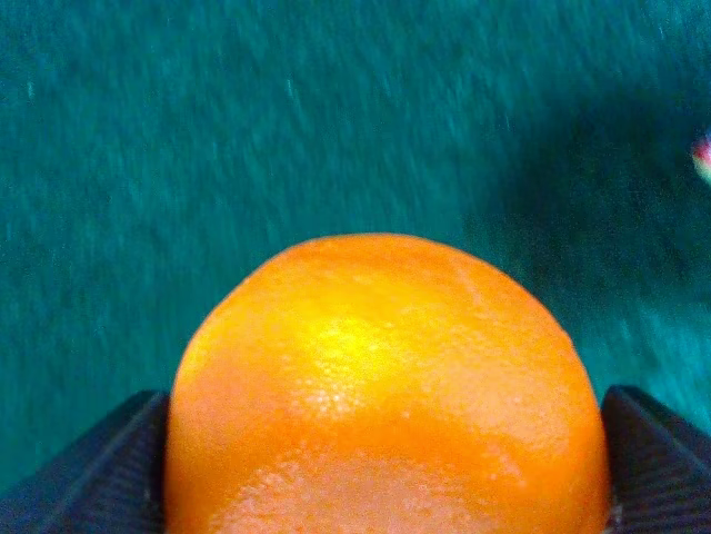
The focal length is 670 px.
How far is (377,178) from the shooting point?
9.29 inches

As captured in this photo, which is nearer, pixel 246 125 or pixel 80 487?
pixel 80 487

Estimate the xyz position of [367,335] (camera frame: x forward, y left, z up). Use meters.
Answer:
(0.094, -0.001, -0.009)

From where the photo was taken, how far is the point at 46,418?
0.282 metres

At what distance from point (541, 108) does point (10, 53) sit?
0.621 ft

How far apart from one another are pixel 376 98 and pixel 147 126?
0.084 meters

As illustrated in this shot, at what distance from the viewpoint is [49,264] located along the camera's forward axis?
265 millimetres

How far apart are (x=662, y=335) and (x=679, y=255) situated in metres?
0.028

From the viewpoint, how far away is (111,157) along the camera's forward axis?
25.0 cm

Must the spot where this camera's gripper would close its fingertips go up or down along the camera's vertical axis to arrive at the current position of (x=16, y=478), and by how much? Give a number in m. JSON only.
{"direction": "down", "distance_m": 0.059}

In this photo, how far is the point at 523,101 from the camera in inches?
8.75

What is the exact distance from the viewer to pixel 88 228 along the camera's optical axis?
259 mm

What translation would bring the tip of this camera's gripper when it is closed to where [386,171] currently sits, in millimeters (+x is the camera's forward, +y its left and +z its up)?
(111, -5, 65)

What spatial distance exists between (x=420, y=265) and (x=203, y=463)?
0.043 m

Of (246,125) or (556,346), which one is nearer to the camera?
(556,346)

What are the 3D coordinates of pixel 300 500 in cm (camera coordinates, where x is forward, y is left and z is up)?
(9.0, 0.8, -3.0)

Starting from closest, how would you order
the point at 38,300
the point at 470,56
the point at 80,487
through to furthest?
the point at 80,487
the point at 470,56
the point at 38,300

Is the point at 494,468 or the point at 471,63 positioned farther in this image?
the point at 471,63

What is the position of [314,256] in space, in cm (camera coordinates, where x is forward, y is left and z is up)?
(10.8, 0.8, 0.2)

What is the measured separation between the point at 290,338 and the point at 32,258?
20.8 centimetres

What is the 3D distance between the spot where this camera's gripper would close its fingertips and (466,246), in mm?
124

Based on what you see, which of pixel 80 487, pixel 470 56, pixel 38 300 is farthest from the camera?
pixel 38 300

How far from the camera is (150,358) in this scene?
0.268 m

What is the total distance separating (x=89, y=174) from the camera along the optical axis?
0.830 feet

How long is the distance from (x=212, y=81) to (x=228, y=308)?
0.152 metres

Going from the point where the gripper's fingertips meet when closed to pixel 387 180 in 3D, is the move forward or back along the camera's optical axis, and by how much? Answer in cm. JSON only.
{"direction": "forward", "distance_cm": 11.2}

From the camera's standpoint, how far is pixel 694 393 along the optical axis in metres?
0.235
